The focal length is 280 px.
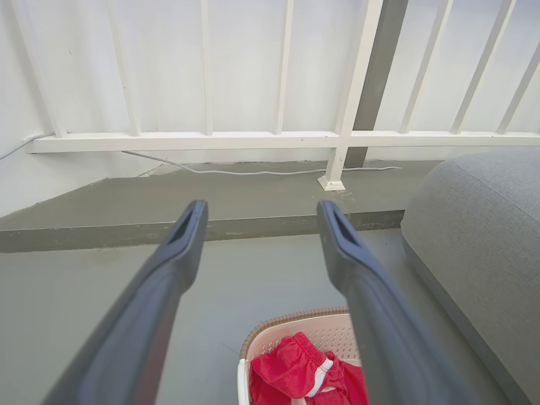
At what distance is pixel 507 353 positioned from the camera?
0.44 metres

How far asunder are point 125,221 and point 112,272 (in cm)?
12.9

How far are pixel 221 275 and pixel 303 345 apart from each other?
311 mm

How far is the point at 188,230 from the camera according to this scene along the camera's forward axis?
8.9 cm

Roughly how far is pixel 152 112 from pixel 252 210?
0.47 m

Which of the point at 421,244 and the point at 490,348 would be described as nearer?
the point at 490,348

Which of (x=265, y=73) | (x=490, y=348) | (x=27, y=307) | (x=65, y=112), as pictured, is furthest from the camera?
(x=265, y=73)

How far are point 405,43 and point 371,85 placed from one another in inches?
6.43

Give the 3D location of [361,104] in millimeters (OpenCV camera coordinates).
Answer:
(314, -335, 946)

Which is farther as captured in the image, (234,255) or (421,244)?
(234,255)

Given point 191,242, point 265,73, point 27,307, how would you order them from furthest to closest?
point 265,73 > point 27,307 > point 191,242

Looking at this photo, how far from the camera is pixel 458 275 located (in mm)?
525

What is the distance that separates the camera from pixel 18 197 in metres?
0.66

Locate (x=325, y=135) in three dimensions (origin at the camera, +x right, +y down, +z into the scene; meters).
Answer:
(0.157, -0.189, 0.782)

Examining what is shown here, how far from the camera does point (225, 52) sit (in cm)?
81.8

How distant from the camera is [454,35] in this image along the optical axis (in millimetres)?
873

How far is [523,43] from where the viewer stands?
2.891 ft

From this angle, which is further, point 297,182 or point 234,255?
point 297,182

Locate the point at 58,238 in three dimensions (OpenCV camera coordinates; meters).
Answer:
(-0.536, 0.093, 0.655)

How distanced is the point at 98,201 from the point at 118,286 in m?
0.27

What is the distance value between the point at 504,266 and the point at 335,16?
791mm

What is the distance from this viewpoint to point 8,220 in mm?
636

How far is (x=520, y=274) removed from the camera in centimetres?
42.1
